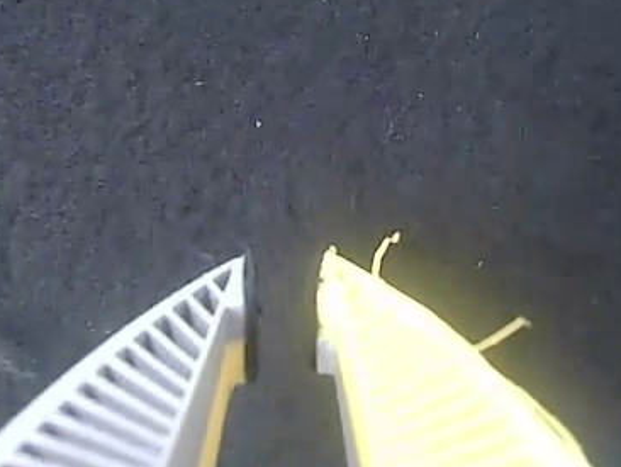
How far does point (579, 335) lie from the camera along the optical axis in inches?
6.31

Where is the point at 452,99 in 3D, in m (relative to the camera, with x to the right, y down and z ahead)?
(0.033, -0.031, 0.176)

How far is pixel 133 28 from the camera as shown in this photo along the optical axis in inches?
7.28

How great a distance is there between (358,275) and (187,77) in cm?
8.0

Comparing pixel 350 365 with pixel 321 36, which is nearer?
pixel 350 365

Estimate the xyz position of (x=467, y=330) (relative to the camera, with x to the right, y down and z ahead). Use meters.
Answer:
(0.032, 0.020, 0.162)

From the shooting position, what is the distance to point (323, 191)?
0.171m

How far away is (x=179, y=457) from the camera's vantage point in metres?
0.092

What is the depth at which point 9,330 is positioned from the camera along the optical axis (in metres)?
0.166

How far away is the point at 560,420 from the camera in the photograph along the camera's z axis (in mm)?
156

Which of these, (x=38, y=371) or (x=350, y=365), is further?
(x=38, y=371)

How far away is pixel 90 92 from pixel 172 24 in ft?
0.084

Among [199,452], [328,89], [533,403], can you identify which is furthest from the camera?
[328,89]

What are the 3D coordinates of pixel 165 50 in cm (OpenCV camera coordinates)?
(-3.5, -4.4, 18.3)

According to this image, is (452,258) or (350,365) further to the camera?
(452,258)

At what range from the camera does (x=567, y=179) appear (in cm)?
17.0

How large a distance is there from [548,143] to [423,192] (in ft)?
0.101

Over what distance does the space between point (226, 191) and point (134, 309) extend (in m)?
0.032

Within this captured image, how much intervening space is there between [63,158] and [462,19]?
0.099 metres

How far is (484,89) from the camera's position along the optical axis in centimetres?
17.6

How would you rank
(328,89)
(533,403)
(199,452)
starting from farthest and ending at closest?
(328,89) → (533,403) → (199,452)

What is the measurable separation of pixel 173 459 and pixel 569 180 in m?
0.114

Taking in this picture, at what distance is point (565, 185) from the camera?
0.169 metres
